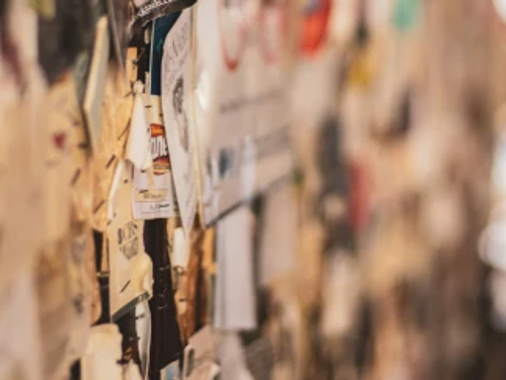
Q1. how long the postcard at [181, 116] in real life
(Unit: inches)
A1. 5.2 in

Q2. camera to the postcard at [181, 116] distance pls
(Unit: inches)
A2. 41.3 in

